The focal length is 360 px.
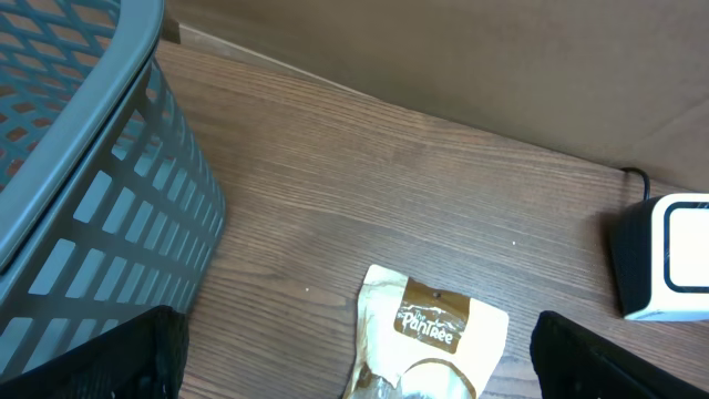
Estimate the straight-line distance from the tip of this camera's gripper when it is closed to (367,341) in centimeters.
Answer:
28.0

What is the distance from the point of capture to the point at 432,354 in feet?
1.151

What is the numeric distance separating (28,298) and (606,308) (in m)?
0.483

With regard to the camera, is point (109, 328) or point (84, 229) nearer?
point (84, 229)

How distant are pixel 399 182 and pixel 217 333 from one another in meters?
0.263

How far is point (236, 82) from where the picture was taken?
49.1cm

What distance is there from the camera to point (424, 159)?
0.453 metres

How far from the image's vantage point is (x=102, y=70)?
0.152 meters

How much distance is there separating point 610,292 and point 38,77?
0.654 m

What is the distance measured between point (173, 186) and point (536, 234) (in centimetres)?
38.2

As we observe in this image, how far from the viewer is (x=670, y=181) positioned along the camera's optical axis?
1.426ft

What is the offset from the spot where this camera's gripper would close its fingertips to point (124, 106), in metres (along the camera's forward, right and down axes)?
(0.065, -0.103, -0.076)

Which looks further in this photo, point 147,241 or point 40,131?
point 40,131

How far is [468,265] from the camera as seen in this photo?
1.329ft

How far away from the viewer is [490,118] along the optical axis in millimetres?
462

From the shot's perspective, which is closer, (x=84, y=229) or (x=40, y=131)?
(x=84, y=229)

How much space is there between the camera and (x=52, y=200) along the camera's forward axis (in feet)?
0.448

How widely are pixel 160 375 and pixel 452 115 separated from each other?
45.1 cm

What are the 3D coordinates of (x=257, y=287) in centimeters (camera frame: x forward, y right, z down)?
(39.3, -10.8, 9.5)

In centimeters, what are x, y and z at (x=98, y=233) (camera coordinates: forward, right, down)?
(18.4, -13.3, 1.7)

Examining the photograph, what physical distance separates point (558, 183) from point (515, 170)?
0.055 meters

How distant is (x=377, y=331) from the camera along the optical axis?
35.5 cm

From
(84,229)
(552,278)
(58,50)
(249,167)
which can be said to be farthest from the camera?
(249,167)

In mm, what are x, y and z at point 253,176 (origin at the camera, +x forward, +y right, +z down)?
(441, -126, -29)

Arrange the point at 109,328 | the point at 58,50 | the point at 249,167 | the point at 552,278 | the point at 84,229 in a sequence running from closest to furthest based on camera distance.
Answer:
the point at 84,229
the point at 109,328
the point at 58,50
the point at 552,278
the point at 249,167

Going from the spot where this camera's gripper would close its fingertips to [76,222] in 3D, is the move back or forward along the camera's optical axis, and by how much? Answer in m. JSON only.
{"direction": "forward", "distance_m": 0.070}

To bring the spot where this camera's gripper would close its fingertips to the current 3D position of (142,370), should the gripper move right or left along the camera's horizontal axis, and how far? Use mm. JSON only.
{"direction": "left", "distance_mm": 47}
